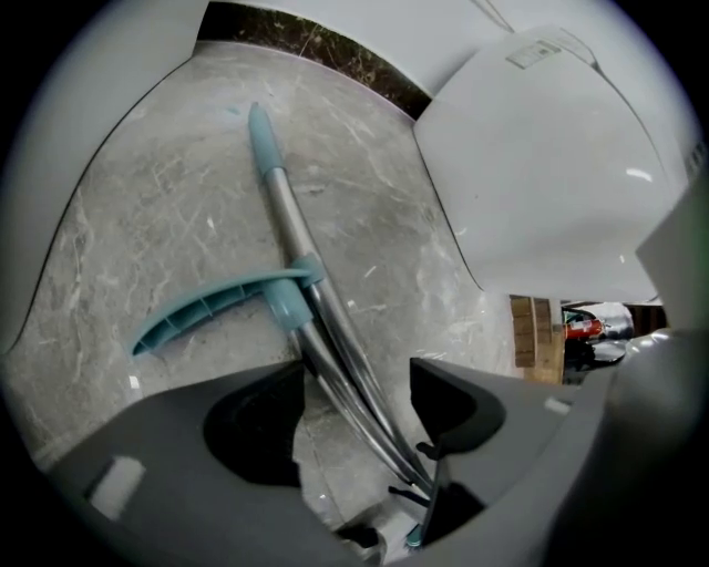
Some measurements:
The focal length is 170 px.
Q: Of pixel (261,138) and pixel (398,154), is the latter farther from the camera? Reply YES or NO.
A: YES
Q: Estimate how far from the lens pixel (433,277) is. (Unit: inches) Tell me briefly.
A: Roughly 9 inches.
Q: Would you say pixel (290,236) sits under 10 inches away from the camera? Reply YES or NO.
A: YES
